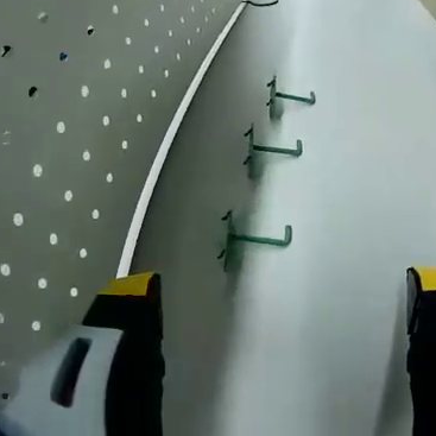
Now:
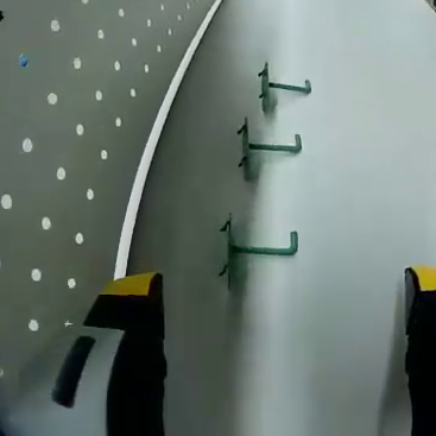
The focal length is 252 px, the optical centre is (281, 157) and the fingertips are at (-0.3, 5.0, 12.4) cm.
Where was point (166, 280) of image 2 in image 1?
[165, 279]
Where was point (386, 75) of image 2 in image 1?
[388, 88]
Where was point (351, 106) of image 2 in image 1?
[352, 116]
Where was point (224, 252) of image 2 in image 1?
[224, 238]
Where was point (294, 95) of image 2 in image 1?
[299, 105]
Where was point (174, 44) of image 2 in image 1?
[191, 54]
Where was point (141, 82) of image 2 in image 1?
[161, 87]
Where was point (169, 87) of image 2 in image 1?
[185, 94]
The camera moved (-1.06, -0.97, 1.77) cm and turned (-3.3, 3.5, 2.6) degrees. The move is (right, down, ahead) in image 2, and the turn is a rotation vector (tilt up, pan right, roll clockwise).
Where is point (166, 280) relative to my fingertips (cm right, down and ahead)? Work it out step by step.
Match in image 1: (165, 279)
Lens distortion: too large to triangulate
Estimated depth ≈ 13.4 cm
Right of the camera ≈ -7.3 cm
Down from the camera ≈ 7.8 cm
Offset = (right, down, depth) − fingertips = (-7.3, 7.8, 13.4) − (-0.3, 5.0, 12.4) = (-7.0, 2.8, 1.0) cm
Is that point where the fingertips would close? no
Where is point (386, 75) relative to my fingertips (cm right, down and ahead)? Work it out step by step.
Match in image 1: (388, 88)
Lens distortion: noticeable, but triangulation still works here
With the camera's turn undone = (388, 88) rotated by (3.3, -3.5, -2.6) degrees = (368, 70)
Parallax in x = 368 − 386 = -18 px
Pixels from centre = 368 − 281 = 87 px
Depth = (focal length × move right − pixels from centre × move ahead) / parallax = (252 × (-1.06) − 87 × 1.77) / (-18) = (-267.12 − 153.99) / (-18) = -421.11 / (-18) = 23.4 cm
Right of the camera ≈ 10.8 cm
Down from the camera ≈ -8.5 cm
Offset = (right, down, depth) − fingertips = (10.8, -8.5, 23.4) − (-0.3, 5.0, 12.4) = (11.1, -13.5, 11.0) cm
Is that point where the fingertips would close? no
